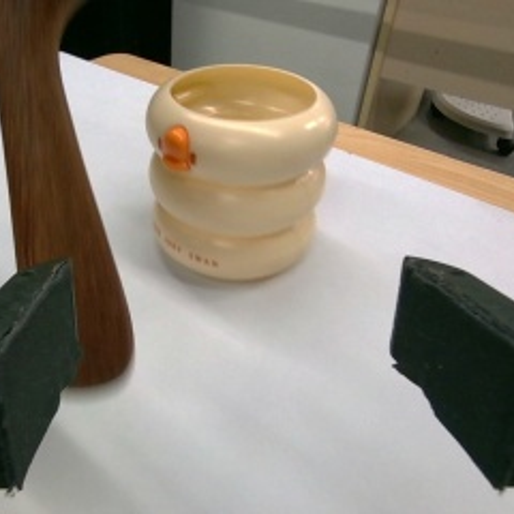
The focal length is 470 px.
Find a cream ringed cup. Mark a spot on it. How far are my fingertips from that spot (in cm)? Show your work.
Where the fingertips would meet: at (232, 283), depth ≈ 11.2 cm
Cream ringed cup: at (240, 174), depth ≈ 22.5 cm
Ahead = object depth - fingertip depth = 22.5 - 11.2 = 11.3 cm
Right of the fingertips ≈ 1.3 cm
Down from the fingertips ≈ -4.6 cm
Straight-line distance = sqrt(ahead^2 + right^2 + down^2) = sqrt(11.3^2 + 1.3^2 + (-4.6)^2) = 12.3 cm
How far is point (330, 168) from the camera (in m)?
0.382
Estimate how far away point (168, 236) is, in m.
0.274
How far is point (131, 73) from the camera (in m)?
0.598
